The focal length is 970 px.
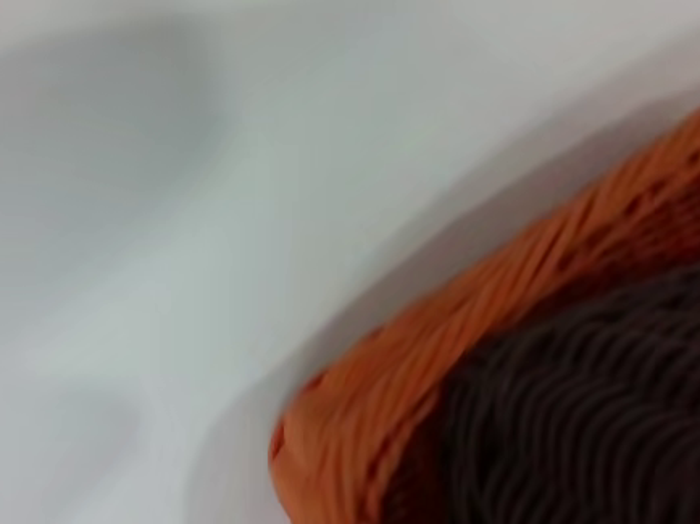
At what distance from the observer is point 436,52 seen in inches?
11.28

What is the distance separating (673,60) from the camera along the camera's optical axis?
1.079ft

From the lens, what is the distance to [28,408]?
25.2 centimetres

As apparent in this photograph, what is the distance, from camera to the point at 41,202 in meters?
0.246

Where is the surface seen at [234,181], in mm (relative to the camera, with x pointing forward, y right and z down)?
(266, -31, -22)

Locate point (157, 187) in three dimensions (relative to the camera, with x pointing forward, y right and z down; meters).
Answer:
(0.257, -0.050, -0.019)

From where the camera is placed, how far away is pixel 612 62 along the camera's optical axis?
0.317 meters

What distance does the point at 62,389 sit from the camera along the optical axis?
0.255 m

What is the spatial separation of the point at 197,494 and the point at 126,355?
47 millimetres

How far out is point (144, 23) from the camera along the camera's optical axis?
24.8 centimetres

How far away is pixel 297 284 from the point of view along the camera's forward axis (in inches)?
10.99

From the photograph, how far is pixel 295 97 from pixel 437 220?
59mm

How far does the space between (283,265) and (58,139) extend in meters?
0.069

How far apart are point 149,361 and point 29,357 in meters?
0.031

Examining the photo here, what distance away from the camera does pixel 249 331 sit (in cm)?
27.5

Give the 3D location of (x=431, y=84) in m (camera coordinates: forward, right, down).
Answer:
(0.288, 0.024, -0.052)

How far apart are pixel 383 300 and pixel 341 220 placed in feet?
0.096

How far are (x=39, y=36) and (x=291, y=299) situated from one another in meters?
0.096
